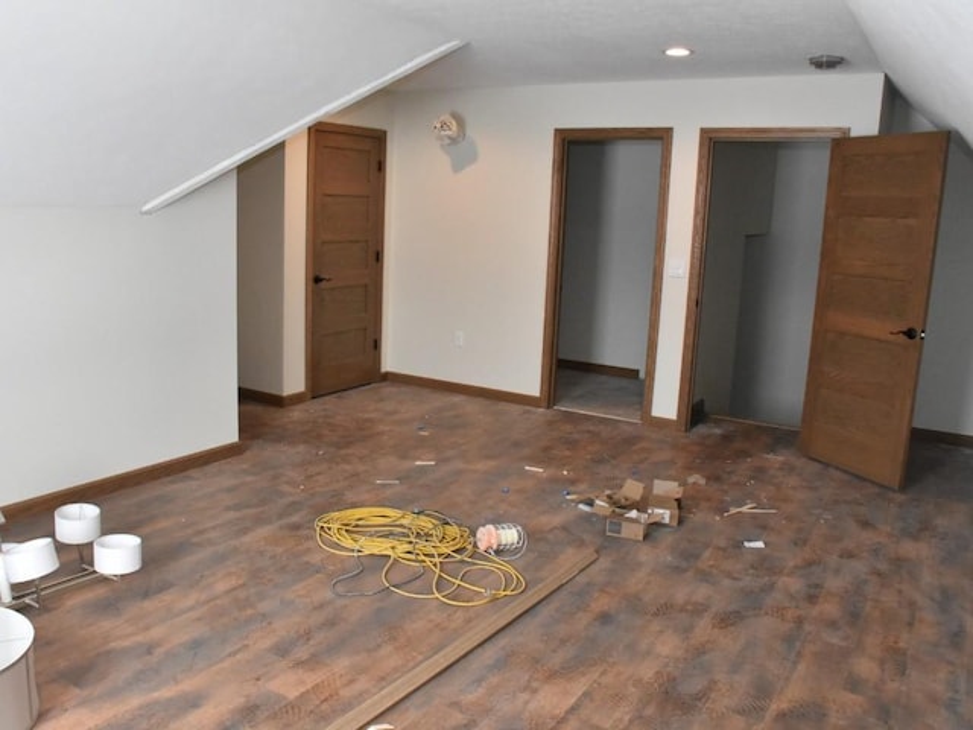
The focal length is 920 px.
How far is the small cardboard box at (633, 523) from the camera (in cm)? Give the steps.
Opposite edges: (605, 520), (648, 527)
Actual size ≈ 20.5 cm
Size in pixels = √((648 − 605)² + (527 − 520)²) = 44 px
Distance = focal length × actual size / size in pixels = 920 × 20.5 / 44 = 428.6 cm
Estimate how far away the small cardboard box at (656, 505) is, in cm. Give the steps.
Opposite edges: (622, 489), (683, 489)
Actual size ≈ 30.9 cm
Size in pixels = 683 − 622 = 61 px
Distance = focal length × actual size / size in pixels = 920 × 30.9 / 61 = 466.0 cm
